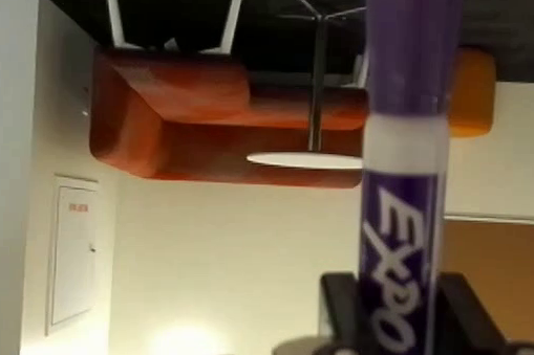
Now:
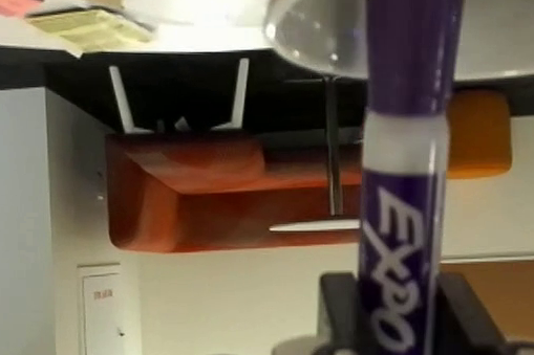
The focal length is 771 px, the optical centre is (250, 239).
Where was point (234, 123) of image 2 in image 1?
[223, 48]
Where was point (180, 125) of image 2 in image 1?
[170, 45]
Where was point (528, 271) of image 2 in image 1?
[496, 234]
